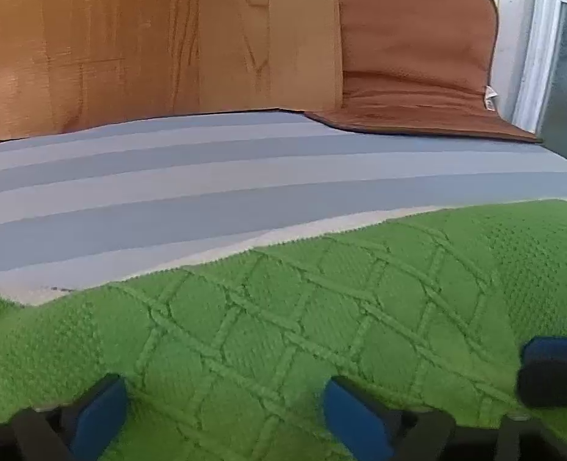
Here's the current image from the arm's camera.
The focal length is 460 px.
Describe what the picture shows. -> A green knitted item lies in front of a blue-and-grey striped cloth, with a wood-grain panel and a brown padded item behind it and dark gripper parts with blue surfaces at the bottom edge.
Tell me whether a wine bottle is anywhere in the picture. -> No, there is no wine bottle in the picture.
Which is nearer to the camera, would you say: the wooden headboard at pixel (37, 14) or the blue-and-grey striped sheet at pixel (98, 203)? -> blue-and-grey striped sheet
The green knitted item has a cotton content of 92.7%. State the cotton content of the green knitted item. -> The cotton content of the green knitted item is 92.7%.
